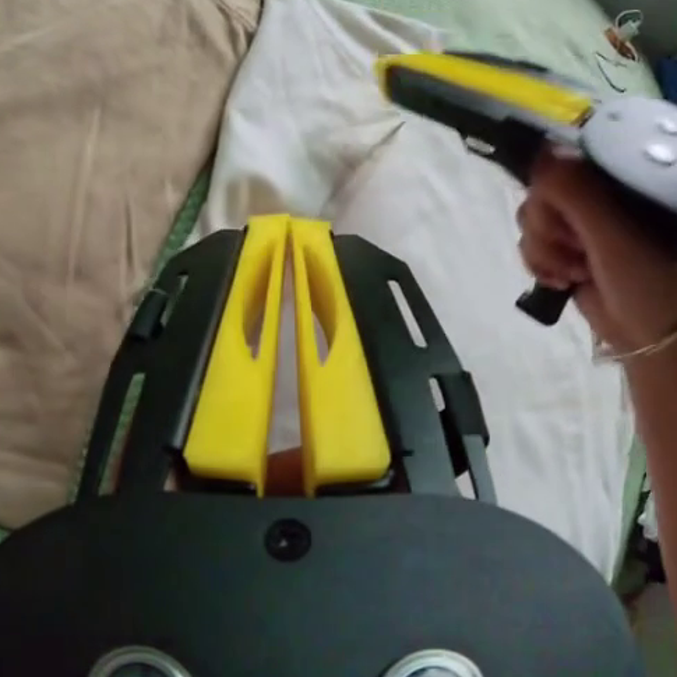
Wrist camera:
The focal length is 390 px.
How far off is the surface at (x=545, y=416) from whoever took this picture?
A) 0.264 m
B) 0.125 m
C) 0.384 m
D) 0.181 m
C) 0.384 m
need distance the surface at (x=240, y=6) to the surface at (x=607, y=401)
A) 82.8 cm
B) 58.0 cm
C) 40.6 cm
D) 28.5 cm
B) 58.0 cm
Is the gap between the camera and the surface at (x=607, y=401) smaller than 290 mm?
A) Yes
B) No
B) No
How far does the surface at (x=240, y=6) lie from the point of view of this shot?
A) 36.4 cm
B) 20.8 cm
B) 20.8 cm
